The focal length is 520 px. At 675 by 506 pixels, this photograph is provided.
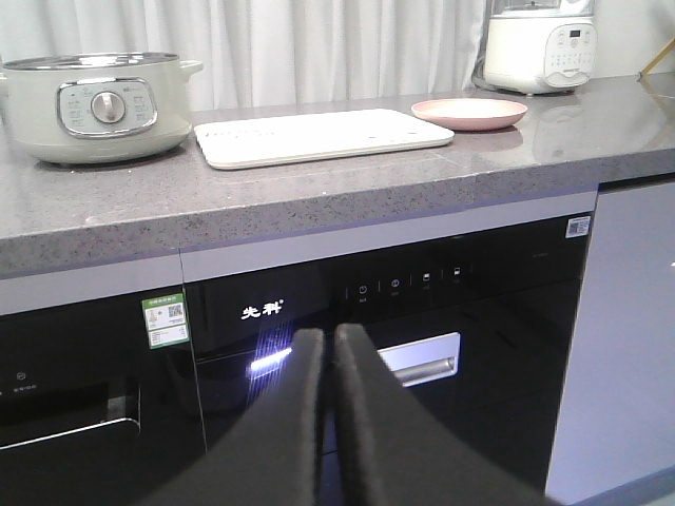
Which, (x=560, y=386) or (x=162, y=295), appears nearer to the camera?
(x=162, y=295)

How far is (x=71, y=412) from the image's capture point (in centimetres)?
60.4

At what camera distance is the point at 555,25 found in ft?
3.615

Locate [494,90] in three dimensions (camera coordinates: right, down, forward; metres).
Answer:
(0.412, -0.344, 1.277)

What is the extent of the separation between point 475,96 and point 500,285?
2.015 ft

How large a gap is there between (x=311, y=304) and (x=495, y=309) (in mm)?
290

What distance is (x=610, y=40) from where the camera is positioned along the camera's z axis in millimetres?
1402

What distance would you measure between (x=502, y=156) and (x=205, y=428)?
21.23 inches

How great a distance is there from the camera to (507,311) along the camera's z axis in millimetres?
782

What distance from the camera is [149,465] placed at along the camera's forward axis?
66.7 cm

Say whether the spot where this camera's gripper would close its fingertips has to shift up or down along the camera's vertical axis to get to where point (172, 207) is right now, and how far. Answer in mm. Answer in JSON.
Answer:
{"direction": "up", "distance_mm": 56}

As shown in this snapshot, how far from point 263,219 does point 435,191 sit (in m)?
0.217

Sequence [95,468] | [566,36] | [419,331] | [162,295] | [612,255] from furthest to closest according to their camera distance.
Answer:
[566,36] > [612,255] > [419,331] > [95,468] > [162,295]

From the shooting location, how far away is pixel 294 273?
64.0cm

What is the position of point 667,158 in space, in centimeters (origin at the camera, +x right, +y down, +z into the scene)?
(49.0, -10.4, 75.2)

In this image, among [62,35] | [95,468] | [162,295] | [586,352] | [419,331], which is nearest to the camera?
[162,295]

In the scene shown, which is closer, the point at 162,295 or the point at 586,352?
the point at 162,295

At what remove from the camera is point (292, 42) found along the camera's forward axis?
1142mm

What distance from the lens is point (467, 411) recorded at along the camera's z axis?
835 millimetres

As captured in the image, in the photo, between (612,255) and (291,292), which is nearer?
(291,292)

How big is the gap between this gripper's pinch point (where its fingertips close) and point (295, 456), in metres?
0.052

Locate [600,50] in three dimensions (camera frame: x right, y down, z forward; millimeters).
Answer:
(736, -484, 1402)

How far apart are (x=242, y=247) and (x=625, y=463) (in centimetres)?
94.0

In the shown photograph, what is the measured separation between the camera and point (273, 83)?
1167 mm

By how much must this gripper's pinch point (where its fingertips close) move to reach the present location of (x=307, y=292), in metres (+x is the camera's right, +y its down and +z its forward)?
(-0.022, 0.048, 0.536)

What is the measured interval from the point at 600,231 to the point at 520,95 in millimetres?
528

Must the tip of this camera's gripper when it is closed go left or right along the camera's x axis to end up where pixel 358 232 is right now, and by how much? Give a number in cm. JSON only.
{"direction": "right", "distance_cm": 4.1}
